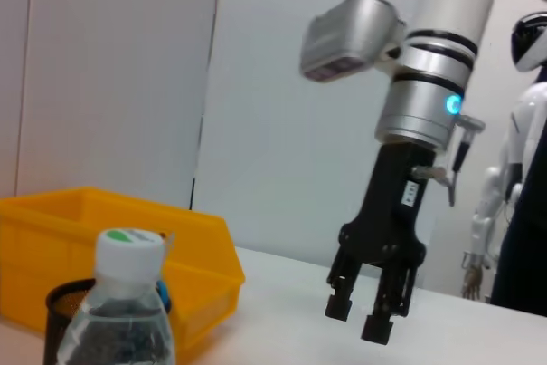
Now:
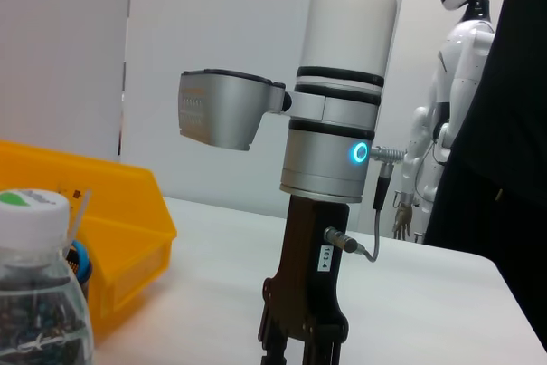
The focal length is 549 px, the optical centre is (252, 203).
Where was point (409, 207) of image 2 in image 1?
[479, 269]
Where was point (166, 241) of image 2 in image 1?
[235, 286]
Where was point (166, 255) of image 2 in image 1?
[235, 300]
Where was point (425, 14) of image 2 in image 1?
[496, 75]
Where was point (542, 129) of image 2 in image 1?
out of view
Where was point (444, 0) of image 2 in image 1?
[516, 62]
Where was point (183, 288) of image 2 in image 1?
[248, 333]
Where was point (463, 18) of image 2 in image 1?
[536, 80]
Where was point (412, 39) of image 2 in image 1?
[483, 99]
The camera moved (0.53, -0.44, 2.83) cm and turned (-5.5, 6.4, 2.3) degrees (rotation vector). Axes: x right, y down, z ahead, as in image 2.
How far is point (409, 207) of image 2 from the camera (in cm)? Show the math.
Same point in image 1: (479, 269)
Lens distortion: small
Without the rotation = (479, 269) rotated by (5.5, -6.4, -2.3) degrees = (410, 207)
Shift in x = 410 - 409 = 1 px, too small to triangulate
Estimated depth ≈ 242.6 cm
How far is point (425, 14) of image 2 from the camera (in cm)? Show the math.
Same point in image 1: (496, 75)
Lens distortion: small
Without the rotation = (496, 75) rotated by (5.5, -6.4, -2.3) degrees = (425, 16)
Shift in y = 16 - 14 = 2 px, too small to triangulate
Estimated depth ≈ 239.1 cm
